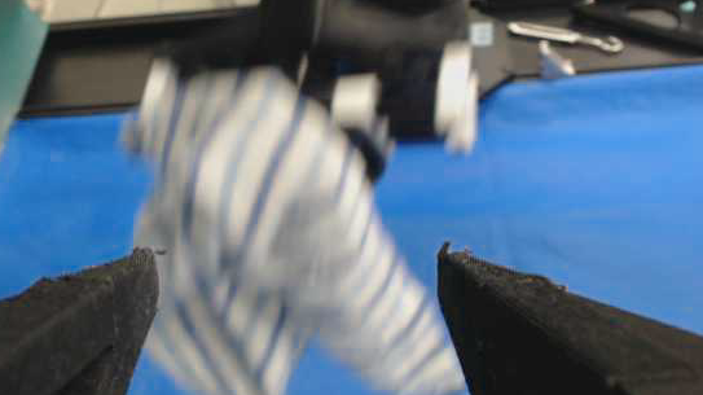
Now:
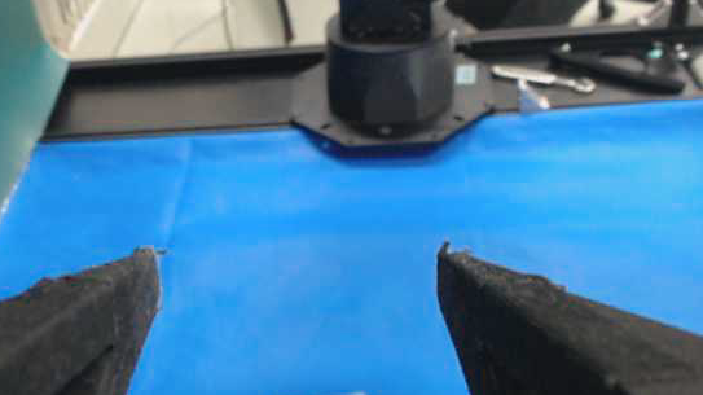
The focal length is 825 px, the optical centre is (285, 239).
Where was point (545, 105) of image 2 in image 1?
[570, 70]
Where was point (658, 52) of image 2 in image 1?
[691, 4]
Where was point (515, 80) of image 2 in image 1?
[536, 41]
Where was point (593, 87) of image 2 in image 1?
[621, 46]
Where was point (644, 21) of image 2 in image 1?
out of view
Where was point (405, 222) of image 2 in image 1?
[418, 209]
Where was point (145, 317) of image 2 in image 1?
on the gripper
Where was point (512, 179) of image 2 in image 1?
[534, 158]
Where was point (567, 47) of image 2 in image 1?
out of view
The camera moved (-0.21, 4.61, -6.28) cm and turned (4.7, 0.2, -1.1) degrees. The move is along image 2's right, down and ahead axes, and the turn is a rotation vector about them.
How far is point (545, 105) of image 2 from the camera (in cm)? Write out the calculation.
Same point in image 1: (570, 70)
Lens distortion: small
Corrected for the turn = (570, 70) rotated by (-4.7, -0.2, 1.1) degrees = (566, 145)
Disparity in y = 145 − 105 = 40 px
Pixels from centre = 145 − 239 = -94 px
Depth = (focal length × move down − pixels from centre × move ahead) ÷ disparity = (825 × 4.61 − (-94) × (-6.28)) ÷ 40 = (3803.25 − 590.32) ÷ 40 = 3212.93 ÷ 40 = 80.3 cm
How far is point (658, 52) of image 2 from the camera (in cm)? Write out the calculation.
Same point in image 1: (691, 4)
Lens distortion: small
Corrected for the turn = (691, 4) rotated by (-4.7, -0.2, 1.1) degrees = (683, 84)
Disparity in y = 84 − 52 = 32 px
Pixels from centre = 84 − 239 = -155 px
Depth = (focal length × move down − pixels from centre × move ahead) ÷ disparity = (825 × 4.61 − (-155) × (-6.28)) ÷ 32 = (3803.25 − 973.4) ÷ 32 = 2829.85 ÷ 32 = 88.4 cm
